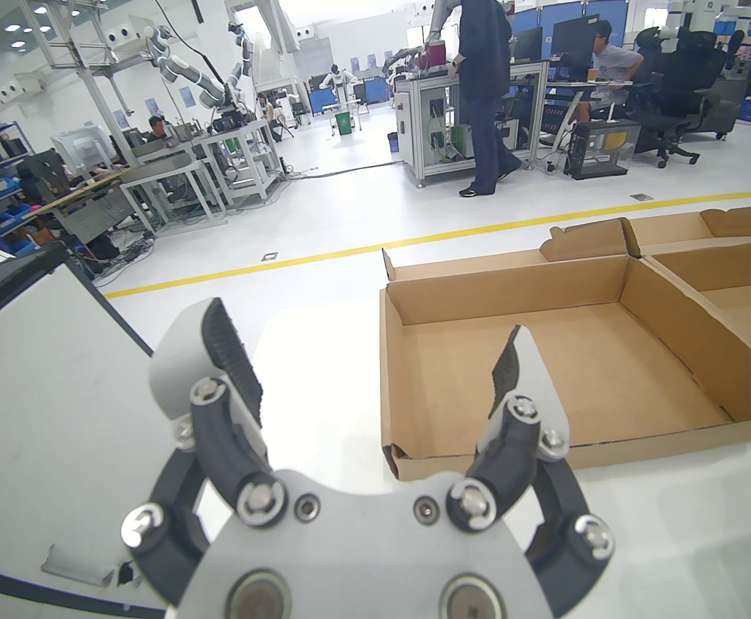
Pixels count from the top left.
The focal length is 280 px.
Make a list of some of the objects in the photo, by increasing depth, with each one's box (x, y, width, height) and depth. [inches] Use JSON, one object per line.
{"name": "open cardboard box", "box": [380, 255, 371, 225], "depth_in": 11.0}
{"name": "black computer monitor", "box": [551, 15, 48, 66], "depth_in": 88.6}
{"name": "black computer monitor", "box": [513, 27, 30, 36], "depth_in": 99.3}
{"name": "white metal workbench", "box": [394, 60, 155, 127], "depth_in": 101.7}
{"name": "blue partition panel", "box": [512, 8, 27, 25], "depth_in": 102.6}
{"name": "white metal workbench", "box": [121, 160, 106, 76], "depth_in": 122.0}
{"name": "green bin", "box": [336, 111, 16, 24], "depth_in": 211.2}
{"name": "blue partition panel", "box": [364, 77, 25, 27], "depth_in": 216.8}
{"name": "blue partition panel", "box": [309, 89, 27, 25], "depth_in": 229.0}
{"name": "black office chair", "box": [291, 102, 20, 26], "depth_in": 231.3}

